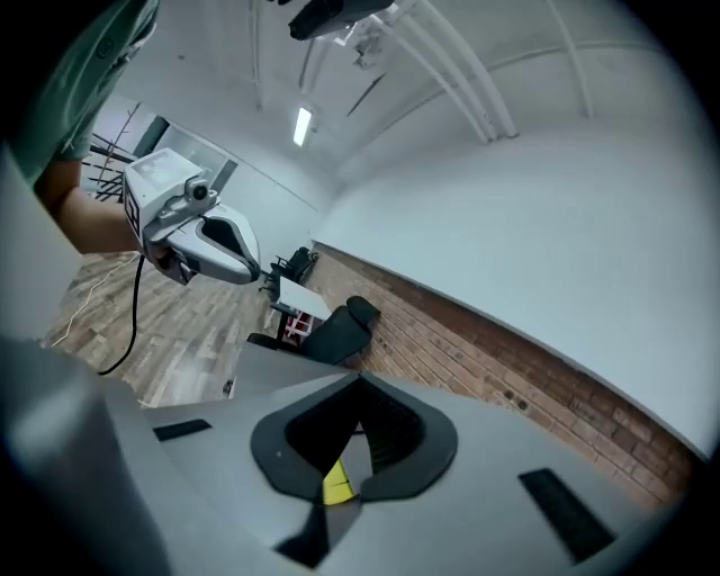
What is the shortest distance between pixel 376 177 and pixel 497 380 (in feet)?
9.63

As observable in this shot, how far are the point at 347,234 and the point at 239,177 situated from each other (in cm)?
318.7

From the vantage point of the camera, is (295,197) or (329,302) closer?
(329,302)

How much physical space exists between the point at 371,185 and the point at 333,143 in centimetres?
138.5

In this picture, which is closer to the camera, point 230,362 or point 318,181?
point 230,362

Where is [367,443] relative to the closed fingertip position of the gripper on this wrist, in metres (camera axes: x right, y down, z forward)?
(0.029, 0.464, 0.346)

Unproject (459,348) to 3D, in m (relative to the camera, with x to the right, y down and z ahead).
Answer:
(0.483, 0.290, 0.742)

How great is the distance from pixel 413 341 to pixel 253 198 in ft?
14.02

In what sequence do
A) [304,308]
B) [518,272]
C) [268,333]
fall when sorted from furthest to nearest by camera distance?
[268,333]
[304,308]
[518,272]

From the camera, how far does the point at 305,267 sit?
10.614ft

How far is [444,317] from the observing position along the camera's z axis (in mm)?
874

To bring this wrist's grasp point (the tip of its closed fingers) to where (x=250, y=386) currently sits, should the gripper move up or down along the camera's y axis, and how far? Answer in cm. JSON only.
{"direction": "down", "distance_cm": 28.3}

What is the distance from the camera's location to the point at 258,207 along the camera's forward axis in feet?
10.96

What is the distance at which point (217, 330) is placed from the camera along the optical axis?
1.46 meters

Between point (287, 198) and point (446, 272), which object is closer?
point (446, 272)

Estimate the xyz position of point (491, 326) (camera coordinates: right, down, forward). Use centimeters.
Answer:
(60.2, 17.5, 66.7)

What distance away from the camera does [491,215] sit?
0.74 m

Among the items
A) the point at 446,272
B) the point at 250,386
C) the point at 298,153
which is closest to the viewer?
the point at 250,386

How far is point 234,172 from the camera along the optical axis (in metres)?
2.86

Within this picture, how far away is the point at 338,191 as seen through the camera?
3.96 meters

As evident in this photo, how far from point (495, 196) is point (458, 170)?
20.02 inches

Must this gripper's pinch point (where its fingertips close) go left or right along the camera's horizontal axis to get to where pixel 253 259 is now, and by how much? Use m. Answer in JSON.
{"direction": "left", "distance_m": 0.104}

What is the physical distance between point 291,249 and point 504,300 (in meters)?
4.19

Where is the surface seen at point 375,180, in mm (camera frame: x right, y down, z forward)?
(224, -1690, 2392)

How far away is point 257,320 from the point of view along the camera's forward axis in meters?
2.12

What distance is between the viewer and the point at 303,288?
2.11 meters

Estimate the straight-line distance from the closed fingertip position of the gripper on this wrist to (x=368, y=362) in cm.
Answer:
113.5
